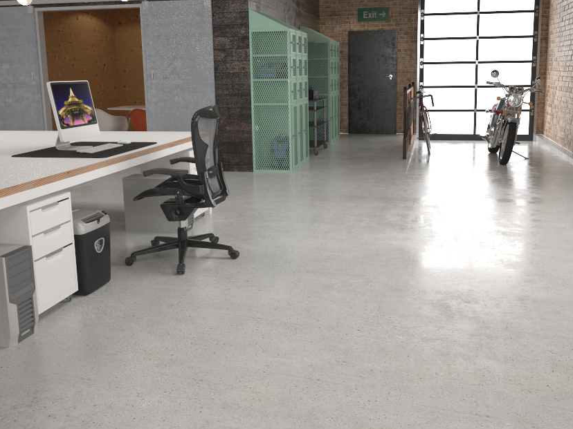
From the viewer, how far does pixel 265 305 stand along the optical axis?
138 inches

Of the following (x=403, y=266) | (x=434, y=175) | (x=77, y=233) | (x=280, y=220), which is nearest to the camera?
(x=77, y=233)

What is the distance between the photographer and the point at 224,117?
8.01 meters

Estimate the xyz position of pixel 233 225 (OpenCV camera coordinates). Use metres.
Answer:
(-0.46, 0.09, 5.32)

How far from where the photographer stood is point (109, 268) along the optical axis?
13.0 feet

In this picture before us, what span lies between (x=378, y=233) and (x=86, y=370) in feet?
9.04

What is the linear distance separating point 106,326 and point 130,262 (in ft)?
3.37

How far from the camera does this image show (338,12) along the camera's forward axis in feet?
40.0

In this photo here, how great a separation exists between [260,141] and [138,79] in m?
6.61

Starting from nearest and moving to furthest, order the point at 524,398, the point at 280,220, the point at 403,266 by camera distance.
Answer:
the point at 524,398 → the point at 403,266 → the point at 280,220

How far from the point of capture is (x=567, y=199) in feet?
19.7

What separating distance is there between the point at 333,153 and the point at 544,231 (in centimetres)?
509

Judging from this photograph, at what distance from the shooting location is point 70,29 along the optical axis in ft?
38.8

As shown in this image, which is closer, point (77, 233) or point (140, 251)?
point (77, 233)

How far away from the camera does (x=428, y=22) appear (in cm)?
1185

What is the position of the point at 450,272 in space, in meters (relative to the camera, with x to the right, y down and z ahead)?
(1.07, 0.38, 3.98)

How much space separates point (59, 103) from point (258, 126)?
166 inches

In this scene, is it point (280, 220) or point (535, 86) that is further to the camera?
point (535, 86)

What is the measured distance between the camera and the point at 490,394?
8.24 ft

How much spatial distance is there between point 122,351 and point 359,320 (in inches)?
47.4

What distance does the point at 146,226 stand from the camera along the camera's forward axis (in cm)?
517

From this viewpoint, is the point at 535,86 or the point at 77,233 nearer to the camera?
the point at 77,233

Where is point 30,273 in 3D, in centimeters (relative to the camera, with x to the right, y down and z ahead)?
(-129, 30, 318)
